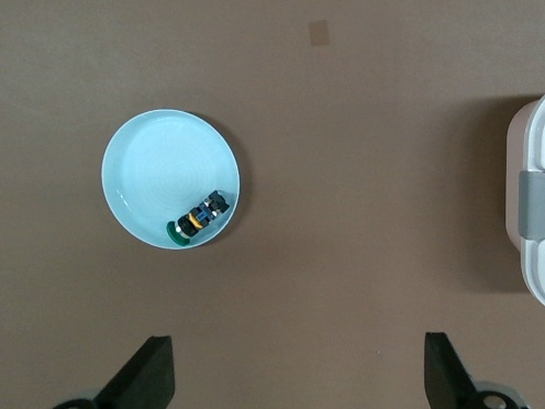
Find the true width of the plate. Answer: 18.5 cm
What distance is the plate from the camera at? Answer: Looks like 56.5 cm.
